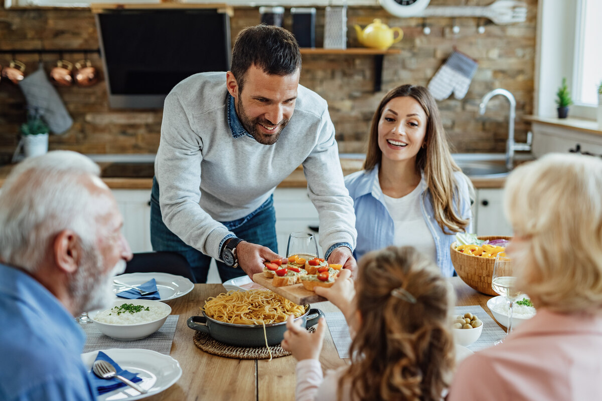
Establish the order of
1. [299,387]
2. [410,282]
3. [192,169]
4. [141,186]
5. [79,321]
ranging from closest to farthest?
[410,282] < [299,387] < [79,321] < [192,169] < [141,186]

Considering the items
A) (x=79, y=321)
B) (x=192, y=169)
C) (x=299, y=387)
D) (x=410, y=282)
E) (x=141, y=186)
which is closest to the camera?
(x=410, y=282)

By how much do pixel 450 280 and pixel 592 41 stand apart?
8.19 ft

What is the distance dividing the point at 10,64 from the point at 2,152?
63 cm

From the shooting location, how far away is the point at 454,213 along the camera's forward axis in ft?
8.28

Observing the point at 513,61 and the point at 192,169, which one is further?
the point at 513,61

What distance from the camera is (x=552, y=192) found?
3.05 ft

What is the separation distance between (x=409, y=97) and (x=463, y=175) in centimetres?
47

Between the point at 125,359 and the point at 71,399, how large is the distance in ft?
1.80

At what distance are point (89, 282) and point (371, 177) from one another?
178 centimetres

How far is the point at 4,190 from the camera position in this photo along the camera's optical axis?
3.34ft

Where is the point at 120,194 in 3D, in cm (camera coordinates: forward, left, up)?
(349, 112, 4)

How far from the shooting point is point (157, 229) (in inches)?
104

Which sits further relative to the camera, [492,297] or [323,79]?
[323,79]

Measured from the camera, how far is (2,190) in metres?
1.00

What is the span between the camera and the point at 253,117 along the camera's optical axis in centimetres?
206

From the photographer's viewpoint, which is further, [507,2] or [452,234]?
[507,2]

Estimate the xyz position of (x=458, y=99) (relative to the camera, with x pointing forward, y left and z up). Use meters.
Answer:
(4.05, -1.13, 0.73)

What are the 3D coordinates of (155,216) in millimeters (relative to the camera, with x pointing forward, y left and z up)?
(2639, 683, -74)

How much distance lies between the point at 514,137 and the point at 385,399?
356 centimetres

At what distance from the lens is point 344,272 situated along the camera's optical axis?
5.08 feet

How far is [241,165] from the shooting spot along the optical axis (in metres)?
2.30

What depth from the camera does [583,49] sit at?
3.79 m
